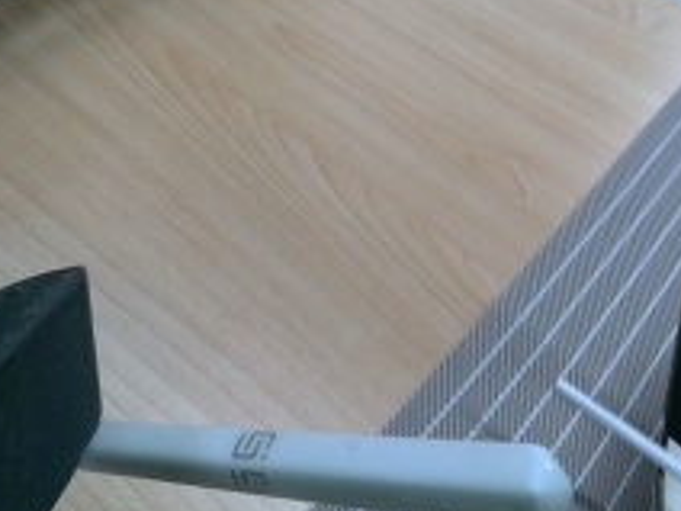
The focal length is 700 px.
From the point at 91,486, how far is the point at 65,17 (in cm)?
23.6

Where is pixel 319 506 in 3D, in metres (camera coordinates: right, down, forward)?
(-0.007, 0.082, 0.228)

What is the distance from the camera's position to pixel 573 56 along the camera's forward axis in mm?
386

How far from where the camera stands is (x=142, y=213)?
28.4 centimetres

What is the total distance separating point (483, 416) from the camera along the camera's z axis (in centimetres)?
25.5

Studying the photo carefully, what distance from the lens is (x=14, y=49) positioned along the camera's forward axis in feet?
1.071

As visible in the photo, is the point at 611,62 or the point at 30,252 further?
the point at 611,62

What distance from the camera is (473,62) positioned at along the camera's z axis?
37.1cm

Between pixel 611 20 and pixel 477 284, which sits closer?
pixel 477 284

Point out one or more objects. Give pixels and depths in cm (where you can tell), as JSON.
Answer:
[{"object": "long white plastic chopstick", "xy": [348, 467]}, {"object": "grey striped placemat", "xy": [538, 364], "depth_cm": 27.1}]

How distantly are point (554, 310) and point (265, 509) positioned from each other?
0.141 meters

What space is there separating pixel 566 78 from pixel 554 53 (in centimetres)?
2.1

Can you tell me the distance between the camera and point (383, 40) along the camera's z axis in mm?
370

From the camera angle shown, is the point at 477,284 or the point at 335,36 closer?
the point at 477,284

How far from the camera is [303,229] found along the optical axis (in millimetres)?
291

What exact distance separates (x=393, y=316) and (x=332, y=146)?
0.297 ft

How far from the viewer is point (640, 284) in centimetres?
30.1

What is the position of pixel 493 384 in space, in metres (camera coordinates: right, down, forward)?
(0.057, 0.048, 0.263)
